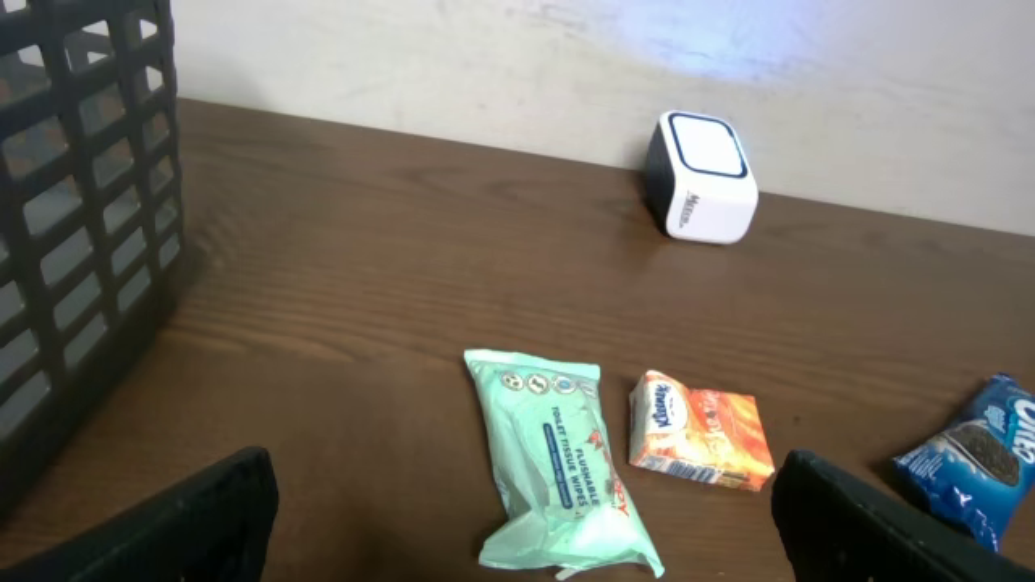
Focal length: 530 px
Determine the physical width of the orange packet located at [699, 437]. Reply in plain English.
Just about 0.053m.

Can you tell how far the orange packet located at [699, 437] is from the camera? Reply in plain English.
0.287m from the camera.

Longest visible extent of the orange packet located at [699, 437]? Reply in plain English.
around 0.075m

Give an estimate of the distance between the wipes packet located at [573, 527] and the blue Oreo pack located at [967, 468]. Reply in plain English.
Just about 0.250m.

